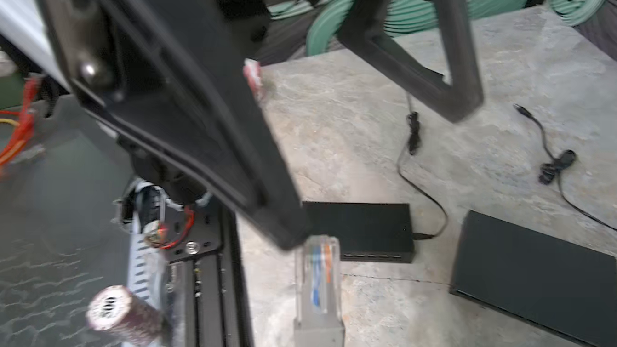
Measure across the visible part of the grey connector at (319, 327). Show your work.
Real size ≈ 1.3 cm
Edges: (294, 327), (344, 327)
Size in pixels = 344 - 294 = 50 px
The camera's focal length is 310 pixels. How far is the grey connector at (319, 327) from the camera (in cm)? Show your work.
Distance = focal length · real size / size in pixels = 310 · 1.3 / 50 = 8.1 cm
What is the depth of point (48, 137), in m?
0.529
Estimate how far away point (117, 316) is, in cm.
29.3
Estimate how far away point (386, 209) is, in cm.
39.3
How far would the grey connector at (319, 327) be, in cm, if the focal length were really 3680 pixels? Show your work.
Distance = focal length · real size / size in pixels = 3680 · 1.3 / 50 = 95.7 cm
